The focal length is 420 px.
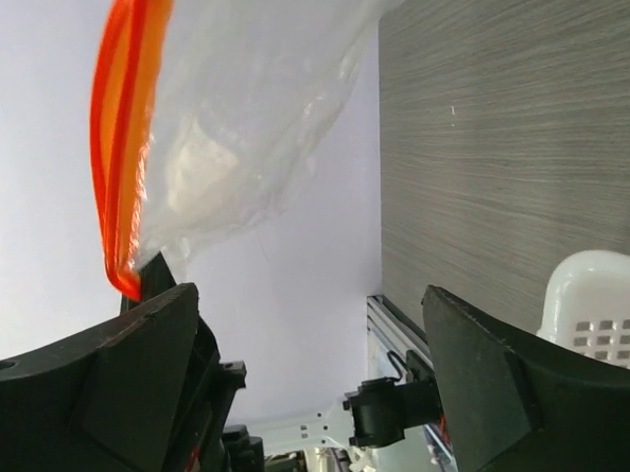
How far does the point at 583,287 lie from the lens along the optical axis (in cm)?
22.9

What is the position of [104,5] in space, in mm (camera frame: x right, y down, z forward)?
(-335, -366, 661)

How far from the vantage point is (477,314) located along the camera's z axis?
0.363 feet

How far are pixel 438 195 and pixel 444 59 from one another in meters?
0.173

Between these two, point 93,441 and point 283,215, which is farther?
point 283,215

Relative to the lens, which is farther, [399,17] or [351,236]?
[351,236]

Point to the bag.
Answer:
[263,116]

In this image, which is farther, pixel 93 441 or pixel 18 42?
pixel 18 42

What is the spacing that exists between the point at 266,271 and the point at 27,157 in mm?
455

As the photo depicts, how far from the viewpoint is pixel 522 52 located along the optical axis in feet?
1.281

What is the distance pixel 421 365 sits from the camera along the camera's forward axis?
0.660m

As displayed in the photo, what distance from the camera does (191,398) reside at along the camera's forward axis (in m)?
0.233

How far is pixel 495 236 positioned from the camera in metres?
0.457

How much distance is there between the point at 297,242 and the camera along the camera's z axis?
0.835 meters

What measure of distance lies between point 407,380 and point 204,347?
20.65 inches

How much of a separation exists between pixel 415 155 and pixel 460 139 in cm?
12.3

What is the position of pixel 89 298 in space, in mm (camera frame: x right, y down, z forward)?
(-413, 115, 756)

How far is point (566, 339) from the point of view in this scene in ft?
0.802
